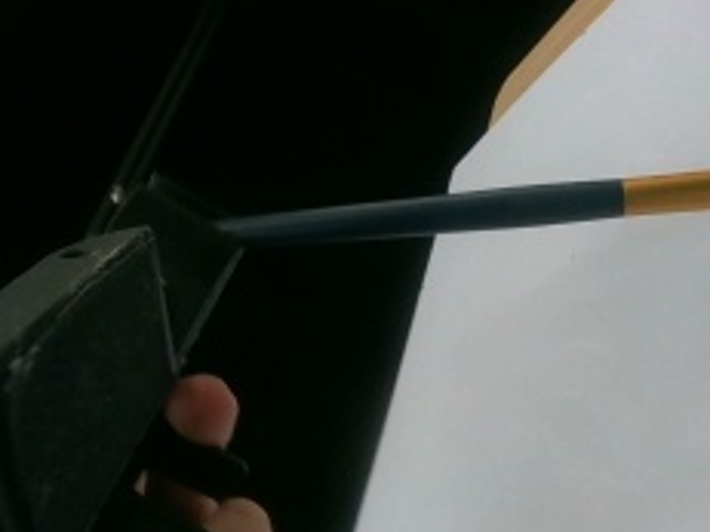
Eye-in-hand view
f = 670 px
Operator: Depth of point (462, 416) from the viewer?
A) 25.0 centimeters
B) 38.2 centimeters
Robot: B
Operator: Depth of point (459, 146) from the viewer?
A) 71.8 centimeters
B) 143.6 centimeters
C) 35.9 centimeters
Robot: B
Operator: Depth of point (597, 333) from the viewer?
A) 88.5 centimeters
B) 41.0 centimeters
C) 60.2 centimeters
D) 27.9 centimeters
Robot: D
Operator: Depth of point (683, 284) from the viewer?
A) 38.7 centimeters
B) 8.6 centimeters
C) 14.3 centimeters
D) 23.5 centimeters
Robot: D
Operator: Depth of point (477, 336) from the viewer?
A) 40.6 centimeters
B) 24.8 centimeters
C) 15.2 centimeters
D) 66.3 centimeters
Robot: A
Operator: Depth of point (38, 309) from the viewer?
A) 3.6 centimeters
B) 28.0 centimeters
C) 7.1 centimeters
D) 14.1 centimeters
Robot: C
